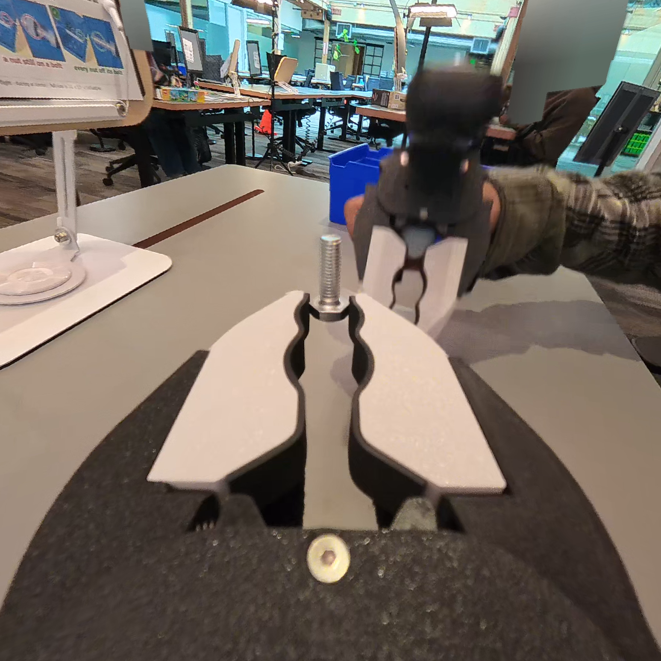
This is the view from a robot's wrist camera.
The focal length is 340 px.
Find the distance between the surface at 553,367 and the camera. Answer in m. 0.330 m
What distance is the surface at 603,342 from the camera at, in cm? 37.7 cm
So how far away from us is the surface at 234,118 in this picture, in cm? 254.3 cm
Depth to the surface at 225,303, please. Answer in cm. 35.6 cm
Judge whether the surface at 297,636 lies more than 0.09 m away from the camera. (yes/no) no
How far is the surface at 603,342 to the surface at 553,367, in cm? 10.2 cm
